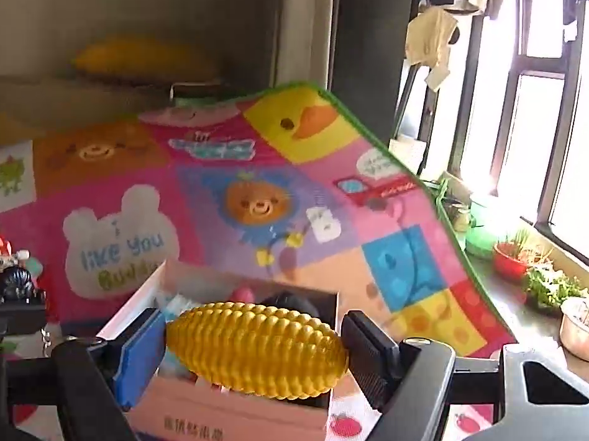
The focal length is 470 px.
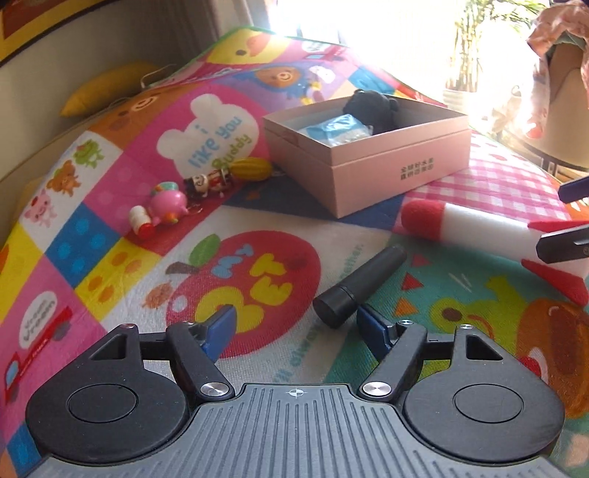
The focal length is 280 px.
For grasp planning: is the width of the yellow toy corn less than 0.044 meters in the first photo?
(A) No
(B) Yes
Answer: (B) Yes
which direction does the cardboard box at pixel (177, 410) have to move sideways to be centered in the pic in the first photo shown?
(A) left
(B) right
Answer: (B) right
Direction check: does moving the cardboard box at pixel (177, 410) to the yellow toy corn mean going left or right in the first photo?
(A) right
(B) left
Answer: (A) right
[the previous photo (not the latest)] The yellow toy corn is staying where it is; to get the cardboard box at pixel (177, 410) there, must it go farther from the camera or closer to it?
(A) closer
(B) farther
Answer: (A) closer
